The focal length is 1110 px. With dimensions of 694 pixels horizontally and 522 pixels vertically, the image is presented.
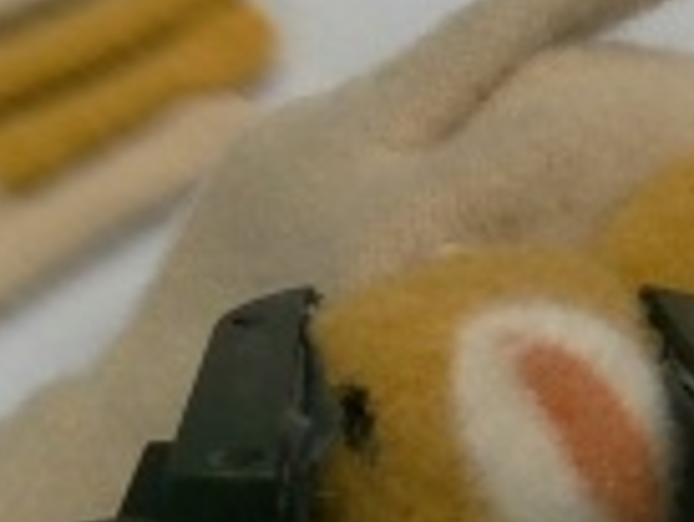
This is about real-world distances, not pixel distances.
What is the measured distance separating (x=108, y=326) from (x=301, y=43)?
7.6 cm

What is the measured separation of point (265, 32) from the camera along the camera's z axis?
0.233m

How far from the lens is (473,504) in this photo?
0.087 metres

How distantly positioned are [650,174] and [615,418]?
0.213 feet

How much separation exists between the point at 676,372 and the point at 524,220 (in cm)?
4.9

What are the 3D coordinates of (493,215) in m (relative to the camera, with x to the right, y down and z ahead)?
(0.018, -0.006, 0.138)

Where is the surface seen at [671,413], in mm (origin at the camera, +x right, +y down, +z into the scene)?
(27, 13, 89)

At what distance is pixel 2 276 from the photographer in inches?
8.08

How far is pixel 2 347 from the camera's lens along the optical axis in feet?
0.671

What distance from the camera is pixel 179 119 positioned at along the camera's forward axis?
8.70 inches

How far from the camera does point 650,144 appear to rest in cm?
14.9

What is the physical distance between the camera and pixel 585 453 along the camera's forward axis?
3.45 inches

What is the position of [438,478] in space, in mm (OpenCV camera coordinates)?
(7, 18, 88)

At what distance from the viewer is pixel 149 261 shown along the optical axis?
0.700 feet

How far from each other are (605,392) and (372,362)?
20 millimetres

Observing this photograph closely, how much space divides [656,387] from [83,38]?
163 millimetres

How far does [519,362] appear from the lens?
0.092 metres
